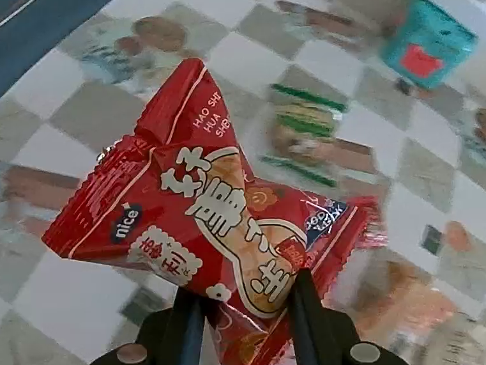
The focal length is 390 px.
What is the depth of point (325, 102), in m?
0.319
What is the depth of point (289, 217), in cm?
11.6
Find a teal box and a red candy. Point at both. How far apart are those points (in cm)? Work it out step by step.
Teal box: pixel (430, 45), depth ≈ 35.1 cm
Red candy: pixel (174, 203), depth ≈ 9.6 cm
Gap in the image plane ≈ 25.2 cm
Depth gap = 35.1 - 9.6 = 25.5 cm
Distance = √(gap in the image plane² + depth gap²) = √(25.2² + 25.5²) = 35.9 cm
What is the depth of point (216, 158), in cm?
10.2
